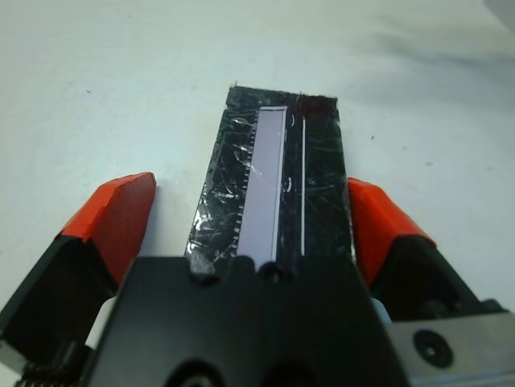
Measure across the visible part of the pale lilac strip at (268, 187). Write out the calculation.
Physical span ≈ 1.3 cm
Endpoints: (247, 186), (280, 188)
Span in pixels = sqrt((280 - 247)^2 + (188 - 186)^2) = 33 px
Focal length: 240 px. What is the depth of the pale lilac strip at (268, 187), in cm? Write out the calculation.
Distance from the camera = focal length * physical span / span in pixels = 240 * 1.3 / 33 = 9.5 cm
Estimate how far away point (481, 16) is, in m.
0.23
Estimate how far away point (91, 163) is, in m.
0.12
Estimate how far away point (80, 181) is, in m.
0.12
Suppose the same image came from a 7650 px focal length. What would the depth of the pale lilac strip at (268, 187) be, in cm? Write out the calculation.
Distance from the camera = focal length * physical span / span in pixels = 7650 * 1.3 / 33 = 301.4 cm
